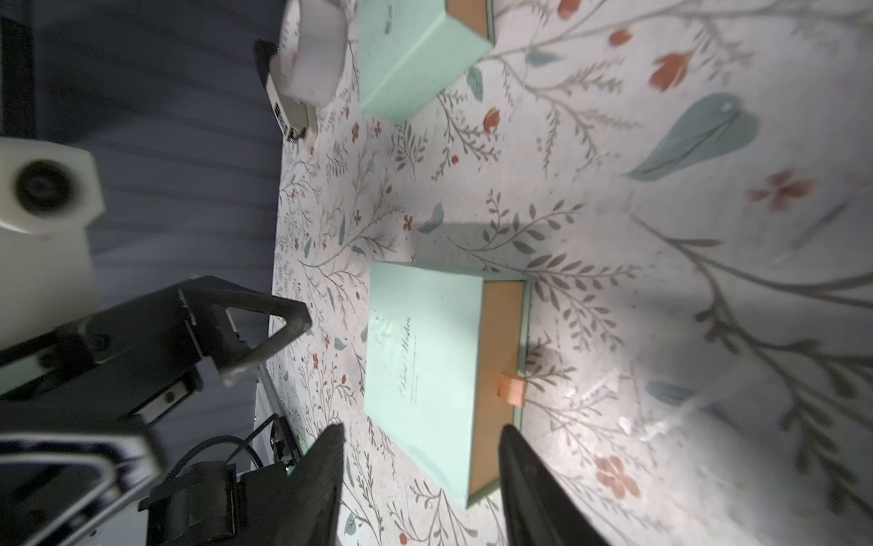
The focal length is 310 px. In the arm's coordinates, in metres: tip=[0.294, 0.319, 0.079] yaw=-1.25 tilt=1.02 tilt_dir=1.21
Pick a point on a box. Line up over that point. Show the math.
Box: pixel (421, 359)
Spot straight below the gripper: (546, 400)
Gap right in the picture ≈ -0.044 m
Gap up in the picture ≈ 0.015 m
Picture right, in the arm's axes = (cos(yaw), sin(yaw)) = (cos(-1.25), sin(-1.25)) = (0.315, -0.949)
Picture up, in the arm's axes = (-sin(yaw), cos(yaw)) = (0.949, 0.315)
Move = gap right × picture right + gap up × picture up = -0.044 × (0.315, -0.949) + 0.015 × (0.949, 0.315) = (0.000, 0.046) m
Goal = tip + move = (0.294, 0.319) + (0.000, 0.046) = (0.294, 0.365) m
Distance to move = √(0.000² + 0.046²) = 0.046 m
Lined up before moving (within 0.02 m)? 0.046 ≥ 0.02, so no
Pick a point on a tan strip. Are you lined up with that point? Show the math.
Tan strip: pixel (501, 339)
Spot straight below the gripper: (546, 400)
Gap right in the picture ≈ -0.008 m
Gap up in the picture ≈ 0.026 m
Picture right, in the arm's axes = (cos(yaw), sin(yaw)) = (cos(-1.25), sin(-1.25)) = (0.315, -0.949)
Picture up, in the arm's axes = (-sin(yaw), cos(yaw)) = (0.949, 0.315)
Move = gap right × picture right + gap up × picture up = -0.008 × (0.315, -0.949) + 0.026 × (0.949, 0.315) = (0.022, 0.016) m
Goal = tip + move = (0.294, 0.319) + (0.022, 0.016) = (0.316, 0.335) m
Distance to move = √(0.022² + 0.016²) = 0.027 m
Lined up (within 0.02 m)? 0.027 ≥ 0.02, so no
